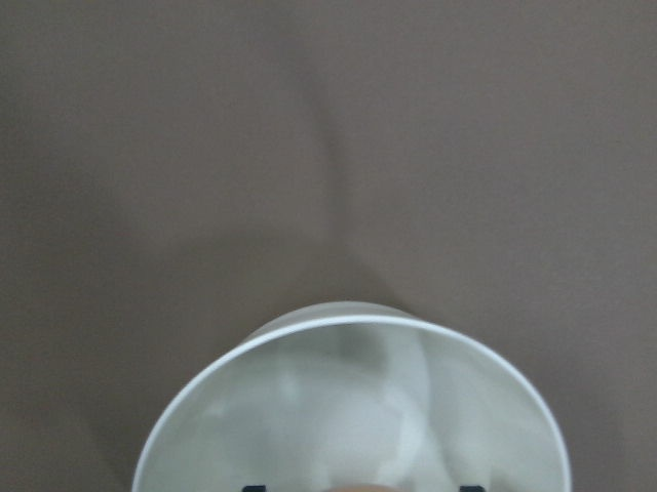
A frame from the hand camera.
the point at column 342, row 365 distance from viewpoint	159 mm.
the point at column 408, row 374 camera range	160 mm.
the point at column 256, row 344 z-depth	148 mm.
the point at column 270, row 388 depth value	158 mm.
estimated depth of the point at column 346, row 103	143 mm.
